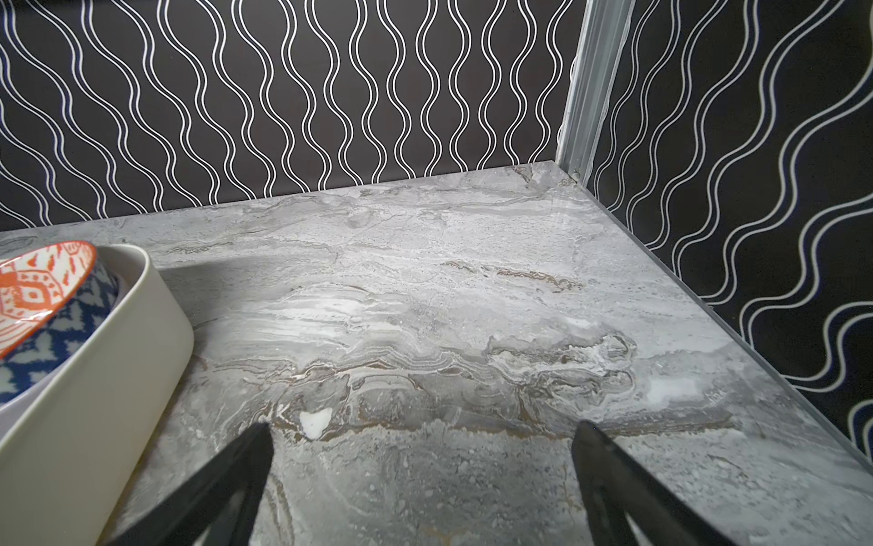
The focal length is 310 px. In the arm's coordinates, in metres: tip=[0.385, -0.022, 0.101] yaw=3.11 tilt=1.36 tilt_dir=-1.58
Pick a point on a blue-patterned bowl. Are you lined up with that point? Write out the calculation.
Blue-patterned bowl: pixel (62, 340)
Where the gripper would land if lowered vertically: (432, 527)
Gap right in the picture ≈ -0.187 m
Gap up in the picture ≈ 0.060 m
Picture right, in the arm's axes = (cos(yaw), sin(yaw)) = (cos(3.11), sin(3.11)) = (-1.000, 0.032)
Picture up, in the arm's axes = (-sin(yaw), cos(yaw)) = (-0.032, -1.000)
Move = gap right · picture right + gap up · picture up = -0.187 · (-1.000, 0.032) + 0.060 · (-0.032, -1.000) = (0.185, -0.066) m
Target = tip + move = (0.385, -0.022) + (0.185, -0.066) = (0.570, -0.088) m
Distance to move = √(0.185² + (-0.066)²) = 0.196 m
Lined up (within 0.02 m)? 0.196 ≥ 0.02, so no
